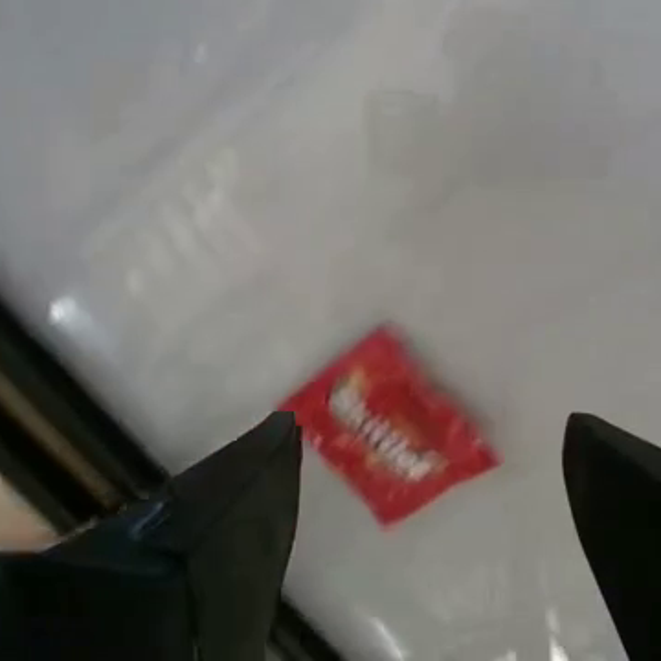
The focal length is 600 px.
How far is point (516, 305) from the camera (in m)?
0.249
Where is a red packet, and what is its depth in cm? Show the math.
Position in the image: (388, 430)
Endpoints: (331, 364), (442, 491)
Apparent size = sqrt((442 - 331)^2 + (491 - 364)^2) = 169 px
True size ≈ 8.2 cm
Distance from the camera = focal length * true size / apparent size = 600 * 8.2 / 169 = 29.1 cm
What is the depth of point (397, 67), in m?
0.218
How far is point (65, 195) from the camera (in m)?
0.264
